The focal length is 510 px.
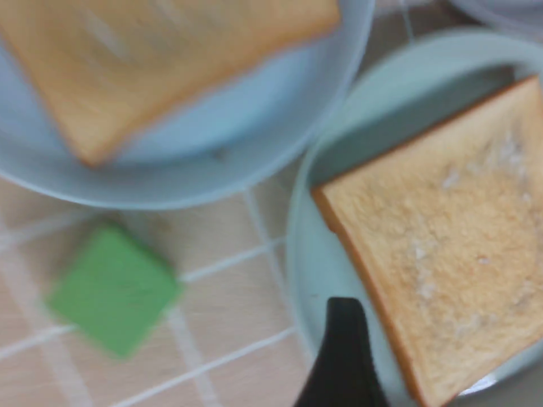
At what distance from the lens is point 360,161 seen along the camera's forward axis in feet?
0.745

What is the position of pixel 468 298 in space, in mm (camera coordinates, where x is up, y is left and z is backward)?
(-44, -90, -232)

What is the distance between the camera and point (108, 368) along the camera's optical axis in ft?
0.697

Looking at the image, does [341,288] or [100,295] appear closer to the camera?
[100,295]

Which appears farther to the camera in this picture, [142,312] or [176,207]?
[176,207]

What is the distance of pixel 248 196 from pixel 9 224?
0.306 ft

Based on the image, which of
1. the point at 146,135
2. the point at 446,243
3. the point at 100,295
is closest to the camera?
the point at 100,295

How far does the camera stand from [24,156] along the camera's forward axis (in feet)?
0.607

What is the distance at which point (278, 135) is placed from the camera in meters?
0.210

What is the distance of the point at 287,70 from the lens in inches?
8.50

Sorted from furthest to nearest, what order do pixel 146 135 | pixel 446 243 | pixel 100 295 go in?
pixel 446 243
pixel 146 135
pixel 100 295

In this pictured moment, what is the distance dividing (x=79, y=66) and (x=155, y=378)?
0.422 ft

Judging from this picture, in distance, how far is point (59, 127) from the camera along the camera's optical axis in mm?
187

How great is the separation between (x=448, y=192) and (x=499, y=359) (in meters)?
0.085

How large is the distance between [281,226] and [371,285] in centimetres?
4.7

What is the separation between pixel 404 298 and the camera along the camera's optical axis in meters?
0.225

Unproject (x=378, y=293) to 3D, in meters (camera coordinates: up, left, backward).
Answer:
(-0.039, -0.046, -0.221)

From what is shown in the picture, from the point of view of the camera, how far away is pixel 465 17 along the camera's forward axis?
0.241 m

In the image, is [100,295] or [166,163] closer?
[100,295]

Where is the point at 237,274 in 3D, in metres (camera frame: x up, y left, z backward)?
(-0.031, 0.015, -0.223)

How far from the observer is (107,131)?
18.6 cm

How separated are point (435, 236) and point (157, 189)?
0.122 metres

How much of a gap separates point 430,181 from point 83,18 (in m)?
0.151
